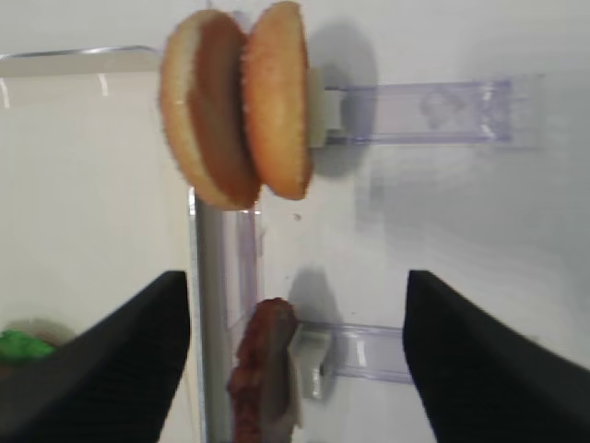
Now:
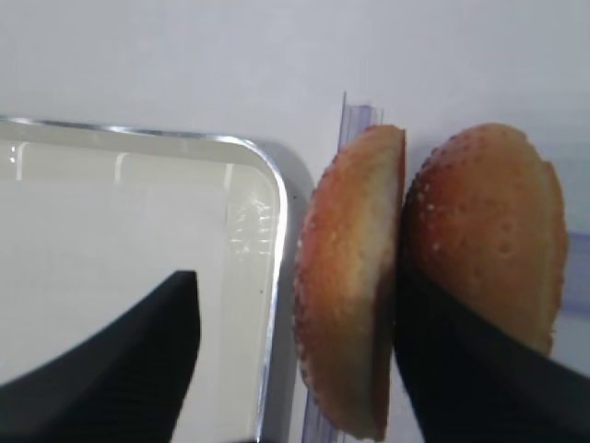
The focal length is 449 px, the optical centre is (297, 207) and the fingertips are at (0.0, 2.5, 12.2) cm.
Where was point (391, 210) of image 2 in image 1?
[192, 49]
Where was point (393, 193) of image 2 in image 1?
[195, 41]
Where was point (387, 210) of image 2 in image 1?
[190, 49]
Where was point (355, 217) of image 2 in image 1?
[174, 57]
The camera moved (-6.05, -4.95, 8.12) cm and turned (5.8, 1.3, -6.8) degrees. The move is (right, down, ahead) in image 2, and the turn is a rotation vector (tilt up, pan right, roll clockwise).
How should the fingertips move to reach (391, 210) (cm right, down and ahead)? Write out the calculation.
Match in image 1: (192, 49)
Lens distortion: small
Corrected for the turn = (192, 49) rotated by (-5.8, -1.3, 6.8) degrees = (201, 86)
Disparity in x = 201 − 391 = -190 px
Pixels from centre = 201 − 297 = -96 px
Depth = (focal length × move right − pixels from centre × move ahead) / disparity = (449 × (-6.05) − (-96) × 8.12) / (-190) = (-2716.45 − (-779.52)) / (-190) = -1936.93 / (-190) = 10.2 cm
Right of the camera = (x − centre x) × depth / focal length = (391 − 297) × 10.2 / 449 = 2.1 cm
Down from the camera = (y − centre y) × depth / focal length = (210 − 207) × 10.2 / 449 = 0.1 cm
Offset = (right, down, depth) − fingertips = (2.1, 0.1, 10.2) − (0.0, 2.5, 12.2) = (2.1, -2.4, -2.0) cm
Would closing now pinch that exact spot? no
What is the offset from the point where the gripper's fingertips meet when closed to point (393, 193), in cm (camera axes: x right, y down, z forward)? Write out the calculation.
Match in image 1: (195, 41)
Lens distortion: small
Corrected for the turn = (195, 41) rotated by (-5.8, -1.3, 6.8) degrees = (205, 79)
Disparity in x = 205 − 393 = -188 px
Pixels from centre = 205 − 297 = -92 px
Depth = (focal length × move right − pixels from centre × move ahead) / disparity = (449 × (-6.05) − (-92) × 8.12) / (-188) = (-2716.45 − (-747.04)) / (-188) = -1969.41 / (-188) = 10.5 cm
Right of the camera = (x − centre x) × depth / focal length = (393 − 297) × 10.5 / 449 = 2.2 cm
Down from the camera = (y − centre y) × depth / focal length = (193 − 207) × 10.5 / 449 = -0.3 cm
Offset = (right, down, depth) − fingertips = (2.2, -0.3, 10.5) − (0.0, 2.5, 12.2) = (2.2, -2.8, -1.7) cm
Would closing now pinch that exact spot? no
